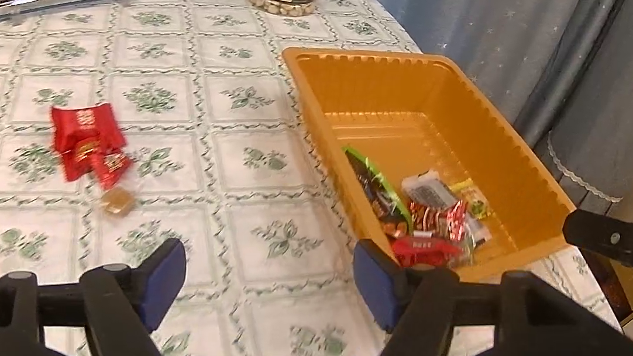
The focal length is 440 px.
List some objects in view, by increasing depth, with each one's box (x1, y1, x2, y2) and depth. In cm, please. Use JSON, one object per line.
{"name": "red candy packet", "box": [391, 236, 461, 268], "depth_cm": 26.8}
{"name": "small brown candy", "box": [101, 186, 136, 217], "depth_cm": 31.5}
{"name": "red candy packet", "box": [445, 200, 468, 243], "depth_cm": 32.9}
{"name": "green snack packet", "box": [343, 146, 412, 238], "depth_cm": 33.6}
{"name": "red candy packet", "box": [51, 103, 132, 191], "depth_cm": 34.2}
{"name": "yellow candy packet", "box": [449, 178, 493, 220], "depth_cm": 38.1}
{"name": "orange plastic bin", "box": [283, 48, 573, 282], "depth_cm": 49.2}

